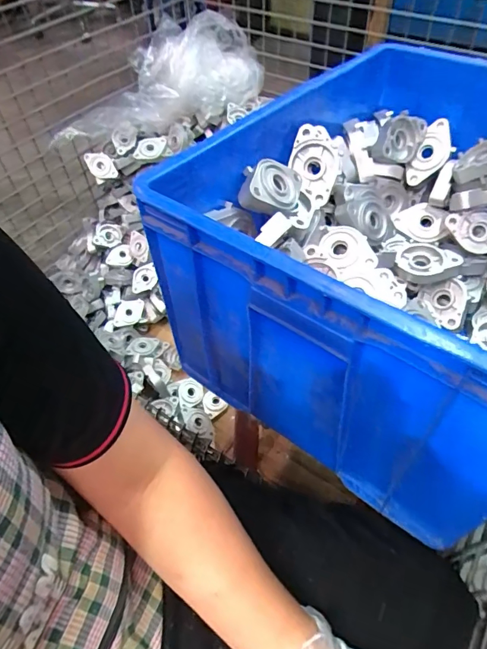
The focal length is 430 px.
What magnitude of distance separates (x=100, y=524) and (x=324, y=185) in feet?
1.53

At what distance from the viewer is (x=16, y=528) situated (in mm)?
224

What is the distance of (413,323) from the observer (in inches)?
10.94

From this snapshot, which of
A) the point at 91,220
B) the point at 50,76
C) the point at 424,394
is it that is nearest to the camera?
the point at 424,394

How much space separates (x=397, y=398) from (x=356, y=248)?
26.5 centimetres

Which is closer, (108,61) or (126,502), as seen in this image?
(126,502)

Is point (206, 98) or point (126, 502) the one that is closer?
point (126, 502)

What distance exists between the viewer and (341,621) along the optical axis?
0.38 meters

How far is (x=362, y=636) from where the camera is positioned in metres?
0.38

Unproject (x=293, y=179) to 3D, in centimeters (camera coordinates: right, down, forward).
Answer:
(6.1, -17.9, 52.5)

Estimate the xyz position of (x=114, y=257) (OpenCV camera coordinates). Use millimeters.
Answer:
(-372, -192, 1228)

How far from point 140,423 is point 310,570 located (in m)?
0.22

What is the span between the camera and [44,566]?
0.26 m

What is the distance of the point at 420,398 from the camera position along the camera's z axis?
32.0cm

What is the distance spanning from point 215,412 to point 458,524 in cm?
71.1

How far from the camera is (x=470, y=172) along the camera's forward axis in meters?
0.61

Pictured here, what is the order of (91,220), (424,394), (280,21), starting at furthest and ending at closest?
1. (91,220)
2. (280,21)
3. (424,394)

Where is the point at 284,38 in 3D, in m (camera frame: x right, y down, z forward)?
(0.109, -0.766, 1.143)

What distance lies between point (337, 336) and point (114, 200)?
1.13 meters

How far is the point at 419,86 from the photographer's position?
25.72 inches

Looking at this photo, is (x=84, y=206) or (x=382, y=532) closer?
(x=382, y=532)

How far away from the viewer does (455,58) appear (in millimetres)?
616

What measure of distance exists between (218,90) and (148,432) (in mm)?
1083
